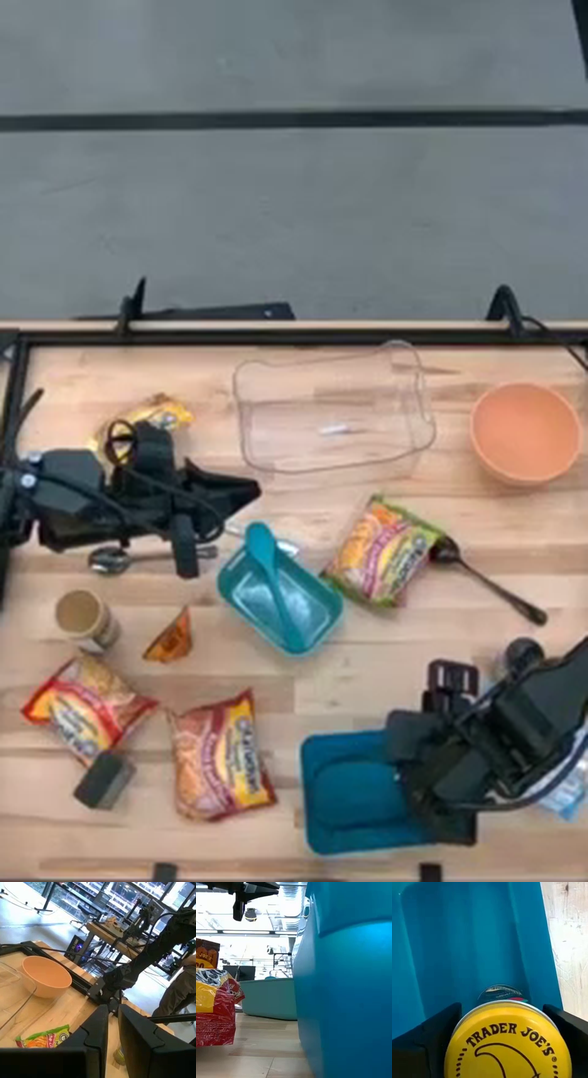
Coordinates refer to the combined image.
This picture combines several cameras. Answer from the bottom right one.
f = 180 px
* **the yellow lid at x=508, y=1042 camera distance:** 0.062 m.
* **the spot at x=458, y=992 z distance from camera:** 0.175 m.
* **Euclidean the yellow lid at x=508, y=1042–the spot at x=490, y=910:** 0.138 m.
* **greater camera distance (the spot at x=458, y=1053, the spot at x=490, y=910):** The spot at x=490, y=910.
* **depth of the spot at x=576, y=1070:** 0.072 m.
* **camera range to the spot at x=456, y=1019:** 0.090 m.
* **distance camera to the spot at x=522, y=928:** 0.166 m.
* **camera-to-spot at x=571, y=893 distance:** 0.163 m.
